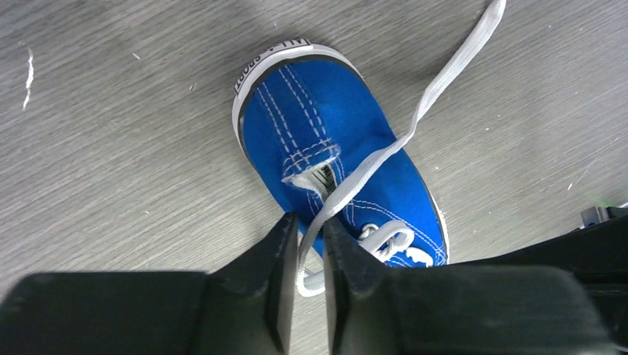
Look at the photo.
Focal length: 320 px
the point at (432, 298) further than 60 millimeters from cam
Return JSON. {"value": false}
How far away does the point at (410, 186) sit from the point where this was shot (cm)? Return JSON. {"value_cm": 19.1}
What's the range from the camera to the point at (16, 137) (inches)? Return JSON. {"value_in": 5.4}
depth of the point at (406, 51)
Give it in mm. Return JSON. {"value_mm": 175}
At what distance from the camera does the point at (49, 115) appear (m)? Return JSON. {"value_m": 0.137}
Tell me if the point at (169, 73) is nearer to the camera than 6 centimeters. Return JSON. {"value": false}
